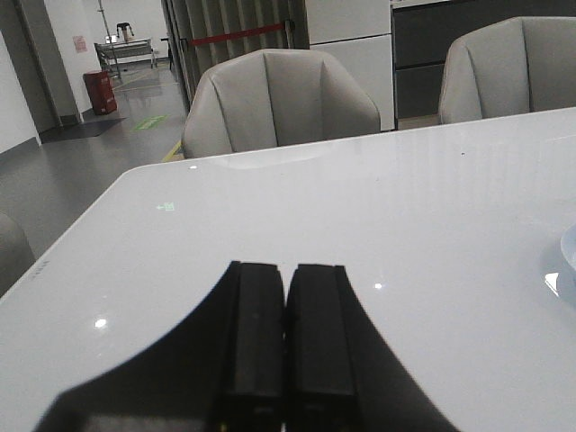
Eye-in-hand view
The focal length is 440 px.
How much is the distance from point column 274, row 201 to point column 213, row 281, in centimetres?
20.2 centimetres
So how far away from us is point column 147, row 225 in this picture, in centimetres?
62.7 centimetres
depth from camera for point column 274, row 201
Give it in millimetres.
643 millimetres
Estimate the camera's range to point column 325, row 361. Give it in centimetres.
7.9 centimetres
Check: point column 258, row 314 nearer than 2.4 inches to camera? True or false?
False
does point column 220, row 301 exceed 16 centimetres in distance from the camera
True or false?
False
